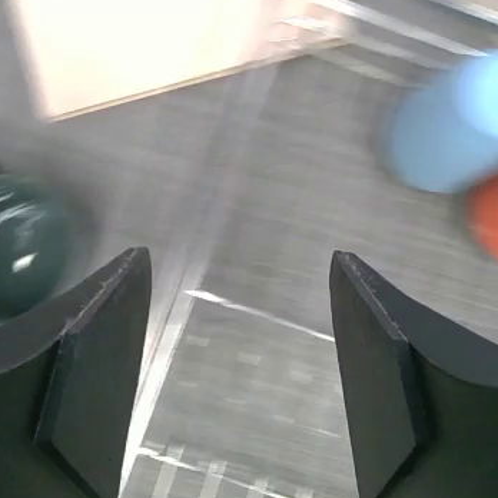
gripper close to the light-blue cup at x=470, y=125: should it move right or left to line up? right
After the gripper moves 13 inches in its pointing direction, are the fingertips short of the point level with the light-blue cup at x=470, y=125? no
